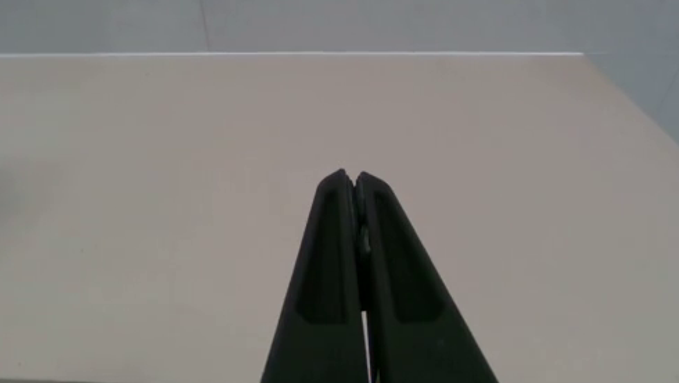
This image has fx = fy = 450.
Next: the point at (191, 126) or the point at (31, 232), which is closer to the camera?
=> The point at (31, 232)
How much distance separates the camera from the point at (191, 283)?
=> 38.0 cm
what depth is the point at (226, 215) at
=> 44.0 cm
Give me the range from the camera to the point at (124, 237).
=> 41.5 cm
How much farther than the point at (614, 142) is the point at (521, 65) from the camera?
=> 15.2 cm
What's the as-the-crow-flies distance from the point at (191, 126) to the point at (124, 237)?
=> 19.0 cm
